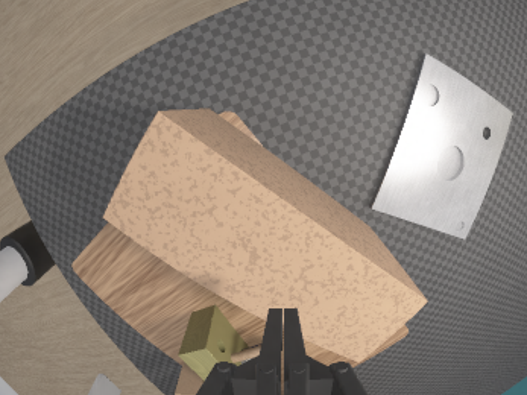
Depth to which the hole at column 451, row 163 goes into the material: 0.3 in
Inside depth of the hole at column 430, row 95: 0.2 in
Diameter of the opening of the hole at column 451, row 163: 1.7 in
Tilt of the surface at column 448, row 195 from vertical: 90°
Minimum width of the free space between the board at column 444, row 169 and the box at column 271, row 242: 0.7 in
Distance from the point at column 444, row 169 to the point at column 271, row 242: 9.9 in
